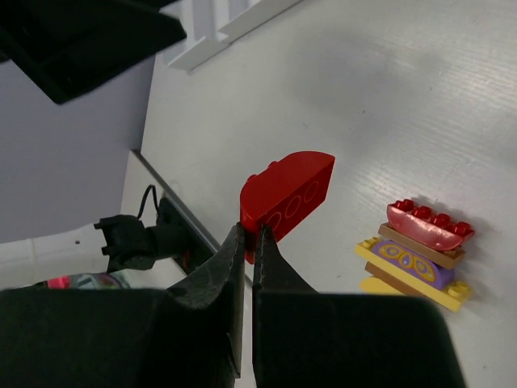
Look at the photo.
the red curved lego at (x=435, y=230) longest dimension - 6.2 cm
the red curved lego at (x=435, y=230) depth from viewpoint - 24.5 cm
